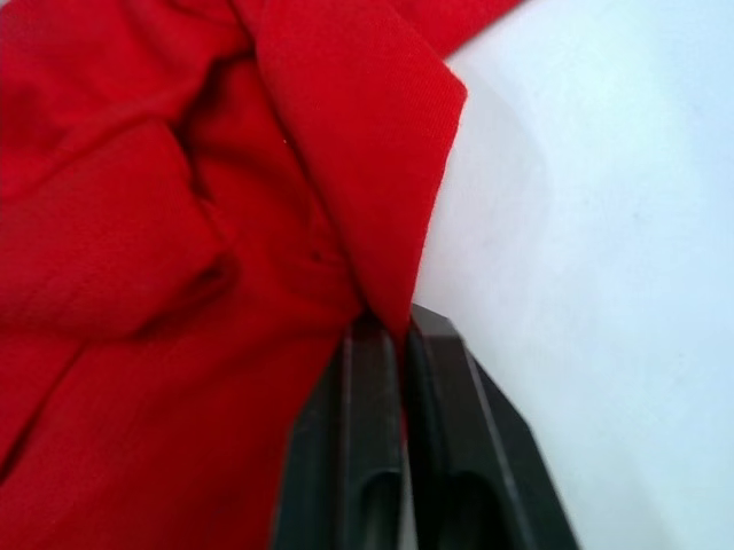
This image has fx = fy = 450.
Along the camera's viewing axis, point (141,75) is 110 millimeters out.
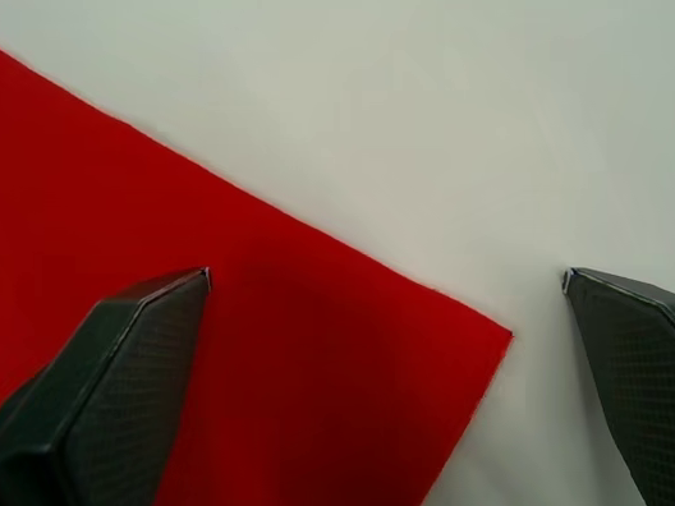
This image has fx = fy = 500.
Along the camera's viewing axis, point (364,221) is 106 millimeters out.
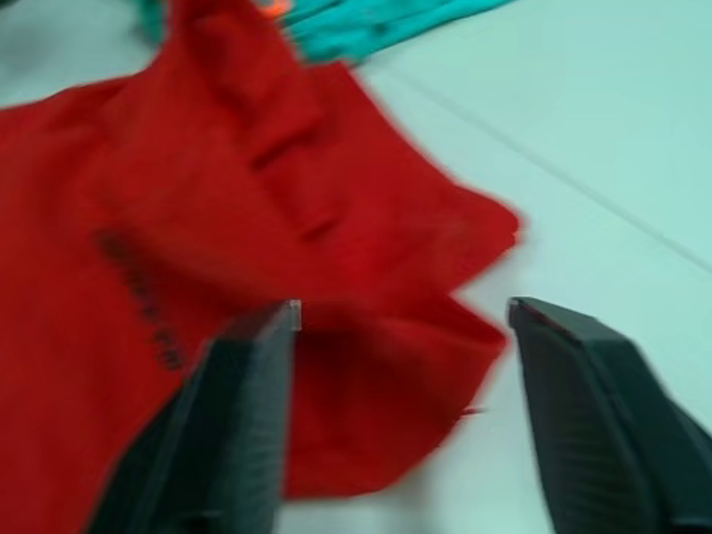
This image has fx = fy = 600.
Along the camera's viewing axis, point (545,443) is 86 millimeters out.
